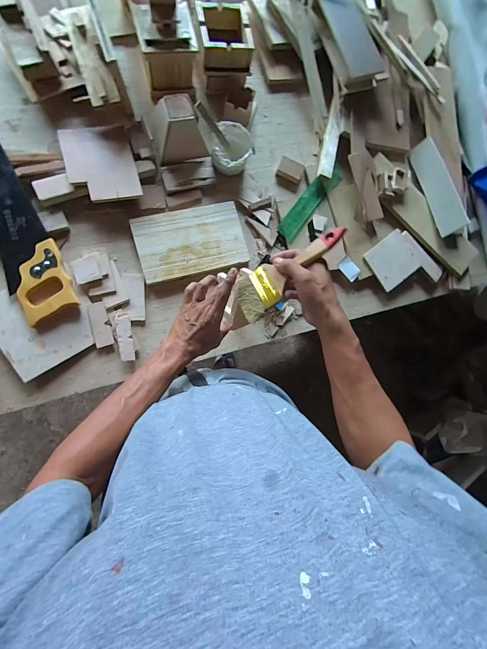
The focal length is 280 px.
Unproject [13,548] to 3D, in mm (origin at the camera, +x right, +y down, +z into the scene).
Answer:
(-186, 181, 223)

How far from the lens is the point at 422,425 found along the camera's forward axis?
5.034 ft

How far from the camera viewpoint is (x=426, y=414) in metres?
1.54

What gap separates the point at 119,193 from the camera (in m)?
0.57

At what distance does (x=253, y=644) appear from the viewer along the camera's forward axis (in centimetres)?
13.1

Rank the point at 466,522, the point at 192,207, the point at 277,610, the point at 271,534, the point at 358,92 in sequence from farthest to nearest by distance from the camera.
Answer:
the point at 358,92
the point at 192,207
the point at 466,522
the point at 271,534
the point at 277,610

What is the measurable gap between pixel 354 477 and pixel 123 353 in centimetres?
47.6

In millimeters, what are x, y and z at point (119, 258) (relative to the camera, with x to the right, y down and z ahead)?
(-265, -141, 591)

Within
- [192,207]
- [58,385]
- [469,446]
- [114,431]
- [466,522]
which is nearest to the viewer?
[466,522]

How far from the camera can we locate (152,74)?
592 mm

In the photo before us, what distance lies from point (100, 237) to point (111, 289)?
0.12 metres

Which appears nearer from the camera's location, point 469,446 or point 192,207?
point 192,207

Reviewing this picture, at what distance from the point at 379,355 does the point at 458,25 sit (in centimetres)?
132.5

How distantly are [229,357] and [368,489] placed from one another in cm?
120.1

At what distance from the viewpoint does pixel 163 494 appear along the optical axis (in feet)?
0.69

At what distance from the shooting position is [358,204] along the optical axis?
668 mm

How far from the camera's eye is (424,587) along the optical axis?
0.15 meters

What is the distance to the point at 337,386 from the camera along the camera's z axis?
40.5 centimetres

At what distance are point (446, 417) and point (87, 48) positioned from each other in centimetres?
200.6

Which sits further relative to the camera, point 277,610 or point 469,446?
point 469,446

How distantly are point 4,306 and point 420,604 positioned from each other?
2.268ft

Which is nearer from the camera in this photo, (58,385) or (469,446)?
(58,385)

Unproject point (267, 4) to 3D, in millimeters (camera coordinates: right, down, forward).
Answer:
(60, -780, 675)
